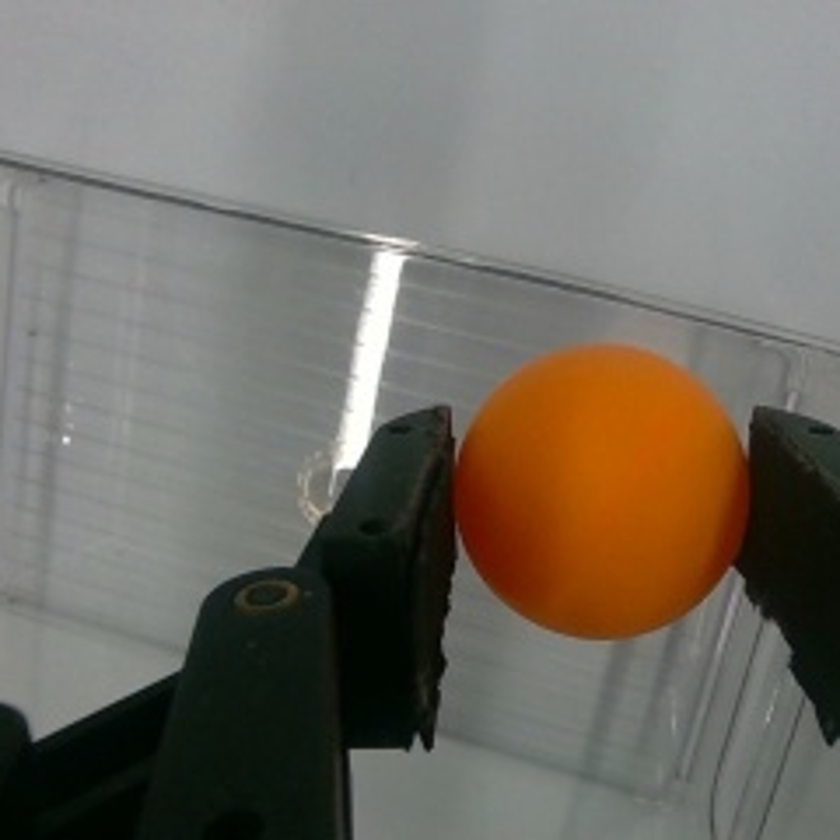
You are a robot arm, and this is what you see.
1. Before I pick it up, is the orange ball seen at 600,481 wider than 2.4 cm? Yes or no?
Yes
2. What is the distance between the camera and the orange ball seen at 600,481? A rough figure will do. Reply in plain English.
The distance from the camera to the orange ball seen at 600,481 comes out to 8 cm.
